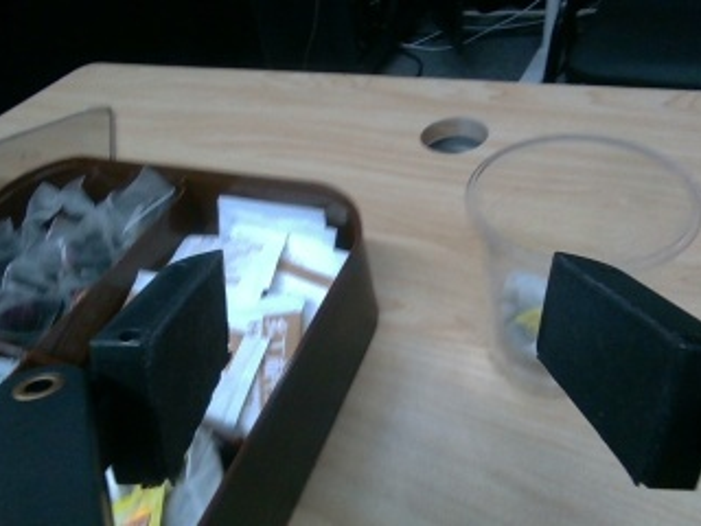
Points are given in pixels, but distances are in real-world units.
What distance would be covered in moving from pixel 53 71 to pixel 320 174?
1.113 meters

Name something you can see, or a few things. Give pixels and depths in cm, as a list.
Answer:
- sachets [257,288]: 23.8 cm

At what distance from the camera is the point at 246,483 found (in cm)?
15.3

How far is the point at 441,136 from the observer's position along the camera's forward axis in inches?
15.10

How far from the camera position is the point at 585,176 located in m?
0.183

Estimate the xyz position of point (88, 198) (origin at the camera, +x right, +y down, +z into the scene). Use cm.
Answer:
(-17.2, -4.2, 30.6)

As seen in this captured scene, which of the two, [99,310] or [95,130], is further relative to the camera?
[95,130]

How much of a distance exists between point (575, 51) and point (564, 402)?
75.1 cm

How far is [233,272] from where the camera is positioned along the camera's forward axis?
24.8 cm

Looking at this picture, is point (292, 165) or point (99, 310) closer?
point (99, 310)

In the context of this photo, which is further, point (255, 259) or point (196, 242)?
point (196, 242)

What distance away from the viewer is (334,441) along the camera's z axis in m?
0.211

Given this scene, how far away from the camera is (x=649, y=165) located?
0.168m

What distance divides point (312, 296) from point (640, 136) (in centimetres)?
25.1

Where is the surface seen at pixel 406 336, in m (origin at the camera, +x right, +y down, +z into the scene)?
(0.028, 0.037, 0.243)

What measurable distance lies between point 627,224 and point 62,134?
1.723ft

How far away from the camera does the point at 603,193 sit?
0.596 ft

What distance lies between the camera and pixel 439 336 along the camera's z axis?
24.0 cm
